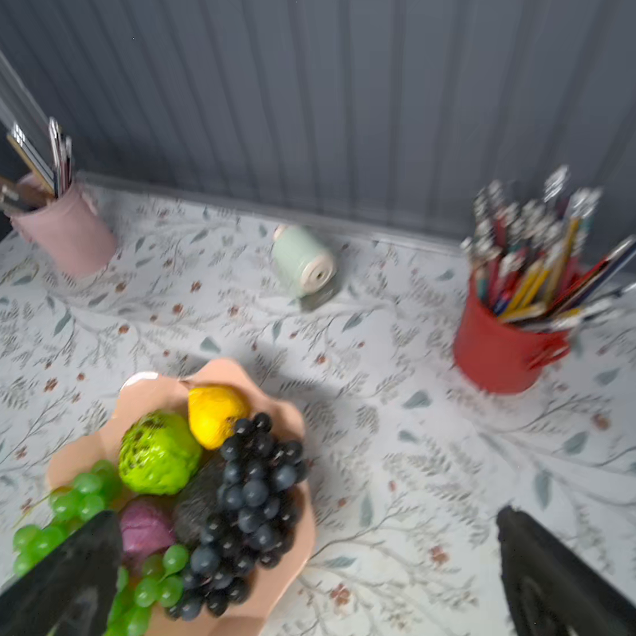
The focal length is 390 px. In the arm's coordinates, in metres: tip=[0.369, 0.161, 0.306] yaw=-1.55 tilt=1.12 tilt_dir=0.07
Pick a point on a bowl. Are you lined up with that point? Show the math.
Bowl: pixel (74, 459)
Where the gripper would land if lowered vertically: (350, 597)
Gap right in the image ≈ -0.250 m
Gap up in the image ≈ 0.103 m
Image right, in the arm's axes = (cos(yaw), sin(yaw)) = (cos(-1.55), sin(-1.55)) = (0.021, -1.000)
Image up, in the arm's axes = (-sin(yaw), cos(yaw)) = (1.000, 0.021)
Move = gap right * image right + gap up * image up = -0.250 * (0.021, -1.000) + 0.103 * (1.000, 0.021) = (0.098, 0.252) m
Target = tip + move = (0.369, 0.161) + (0.098, 0.252) = (0.467, 0.413) m
Distance to move = sqrt(0.098^2 + 0.252^2) = 0.270 m
Lined up (within 0.02 m)? 0.270 >= 0.02, so no
